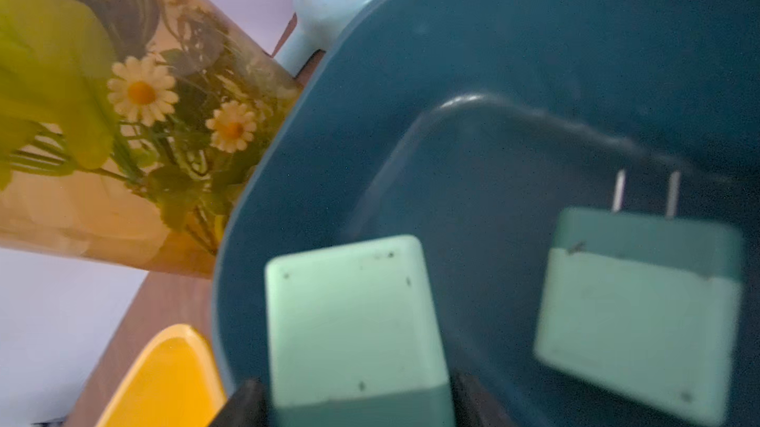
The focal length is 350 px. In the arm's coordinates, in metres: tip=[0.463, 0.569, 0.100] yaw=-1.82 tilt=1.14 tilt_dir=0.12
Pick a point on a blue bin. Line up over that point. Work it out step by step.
Blue bin: at (534, 42)
Going straight down, the gripper lands at: (346, 397)
Offset right in the image ≈ 0.070 m
Offset up in the image ≈ 0.107 m
Image right, in the arm's axes = (cos(yaw), sin(yaw)) = (cos(-1.82), sin(-1.82)) = (-0.247, -0.969)
Image up, in the arm's axes = (-sin(yaw), cos(yaw)) = (0.969, -0.247)
Move = offset right × image right + offset up × image up = 0.070 × (-0.247, -0.969) + 0.107 × (0.969, -0.247) = (0.086, -0.094) m
Target = tip + move = (0.463, 0.569) + (0.086, -0.094) = (0.549, 0.475) m
Distance to move = √(0.086² + (-0.094)²) = 0.127 m
Already lined up (within 0.02 m)? 0.127 ≥ 0.02, so no
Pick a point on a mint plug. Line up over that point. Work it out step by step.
Mint plug: at (354, 315)
Going straight down, the gripper lands at: (346, 397)
Offset right in the image ≈ 0.016 m
Offset up in the image ≈ 0.014 m
Image right, in the arm's axes = (cos(yaw), sin(yaw)) = (cos(-1.82), sin(-1.82)) = (-0.247, -0.969)
Image up, in the arm's axes = (-sin(yaw), cos(yaw)) = (0.969, -0.247)
Move = offset right × image right + offset up × image up = 0.016 × (-0.247, -0.969) + 0.014 × (0.969, -0.247) = (0.010, -0.019) m
Target = tip + move = (0.463, 0.569) + (0.010, -0.019) = (0.473, 0.550) m
Distance to move = √(0.010² + (-0.019)²) = 0.021 m
Already lined up (within 0.02 m)? 0.021 ≥ 0.02, so no
